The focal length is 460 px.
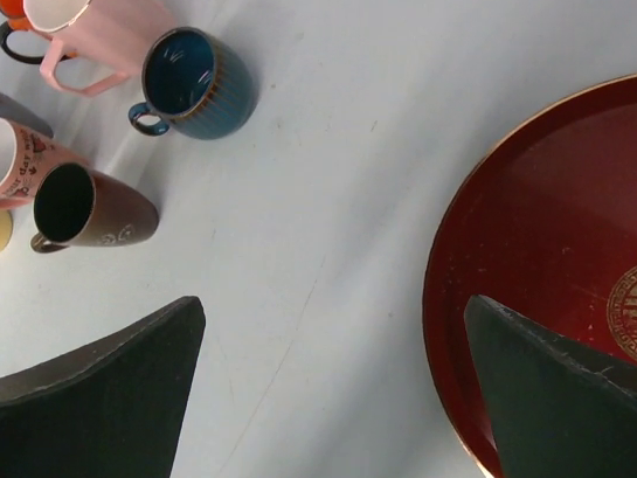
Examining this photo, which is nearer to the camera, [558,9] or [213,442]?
[558,9]

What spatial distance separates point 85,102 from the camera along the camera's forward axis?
0.501 metres

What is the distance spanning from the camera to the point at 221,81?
366 mm

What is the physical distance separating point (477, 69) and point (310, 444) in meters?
0.316

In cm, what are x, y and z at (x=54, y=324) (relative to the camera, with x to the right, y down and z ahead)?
(-27.1, 8.8, 47.5)

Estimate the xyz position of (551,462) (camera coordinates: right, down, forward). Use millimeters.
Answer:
(47, 45, 89)

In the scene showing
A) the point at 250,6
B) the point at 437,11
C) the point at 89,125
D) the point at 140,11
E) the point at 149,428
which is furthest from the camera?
the point at 89,125

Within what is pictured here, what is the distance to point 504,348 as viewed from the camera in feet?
0.375

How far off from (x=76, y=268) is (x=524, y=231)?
16.65 inches

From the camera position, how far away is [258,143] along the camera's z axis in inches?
16.11

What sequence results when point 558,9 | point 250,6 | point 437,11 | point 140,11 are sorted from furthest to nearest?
1. point 250,6
2. point 140,11
3. point 437,11
4. point 558,9

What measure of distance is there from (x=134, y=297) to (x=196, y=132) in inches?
6.63

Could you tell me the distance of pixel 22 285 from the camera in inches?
19.70

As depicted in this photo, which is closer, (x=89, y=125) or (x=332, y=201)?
(x=332, y=201)

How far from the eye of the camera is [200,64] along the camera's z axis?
41.5cm

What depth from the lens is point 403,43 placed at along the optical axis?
37.0cm

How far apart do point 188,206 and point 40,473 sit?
373mm

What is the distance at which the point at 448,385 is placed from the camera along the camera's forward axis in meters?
0.306

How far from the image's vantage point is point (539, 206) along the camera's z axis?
0.309m

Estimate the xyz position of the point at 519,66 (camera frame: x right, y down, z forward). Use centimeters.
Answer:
(14.8, -12.7, 33.2)

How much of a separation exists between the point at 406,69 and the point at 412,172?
0.085 meters

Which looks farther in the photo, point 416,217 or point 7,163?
point 7,163

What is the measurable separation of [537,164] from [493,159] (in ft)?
0.105
